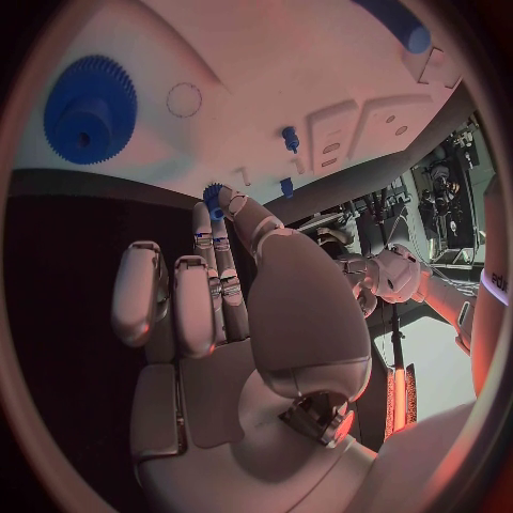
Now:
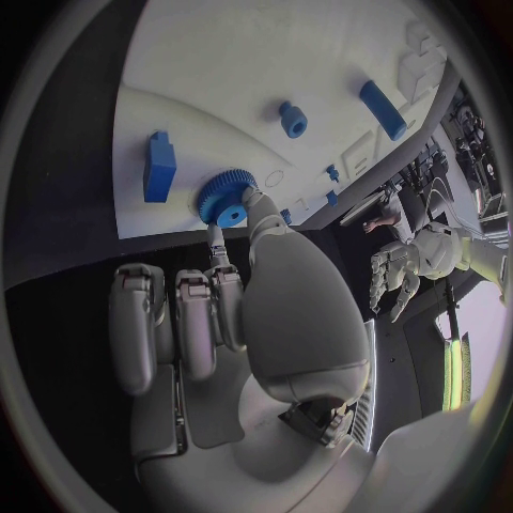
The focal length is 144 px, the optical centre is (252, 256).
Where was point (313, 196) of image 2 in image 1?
[261, 171]
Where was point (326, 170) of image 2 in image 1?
[282, 132]
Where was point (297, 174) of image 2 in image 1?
[232, 114]
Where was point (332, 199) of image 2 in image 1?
[287, 188]
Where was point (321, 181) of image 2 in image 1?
[273, 150]
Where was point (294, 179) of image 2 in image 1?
[227, 121]
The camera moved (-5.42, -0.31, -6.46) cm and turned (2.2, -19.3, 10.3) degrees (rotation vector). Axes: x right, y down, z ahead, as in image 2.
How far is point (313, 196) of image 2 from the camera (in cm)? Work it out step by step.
In image 1: (261, 171)
Lens distortion: too large to triangulate
Depth ≈ 24.8 cm
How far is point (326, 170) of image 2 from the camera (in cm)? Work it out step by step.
In image 1: (282, 132)
Lens distortion: too large to triangulate
Depth ≈ 17.9 cm
